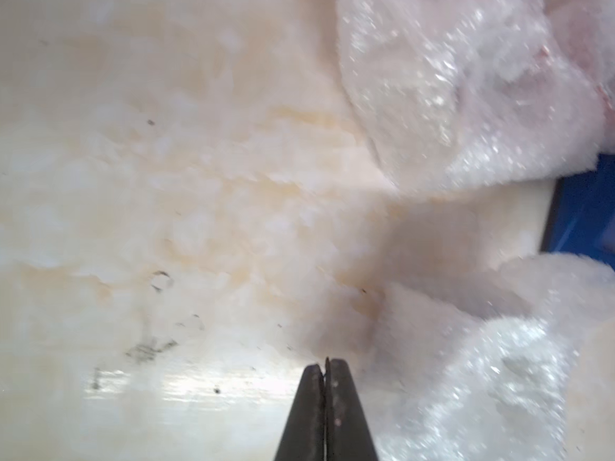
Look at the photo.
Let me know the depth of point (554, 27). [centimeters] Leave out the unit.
20.9
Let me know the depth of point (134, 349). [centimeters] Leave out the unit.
23.1
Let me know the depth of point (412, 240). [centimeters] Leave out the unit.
27.9
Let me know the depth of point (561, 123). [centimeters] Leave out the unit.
20.1
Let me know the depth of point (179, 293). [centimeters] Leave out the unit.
23.5
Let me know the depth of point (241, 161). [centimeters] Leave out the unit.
23.7
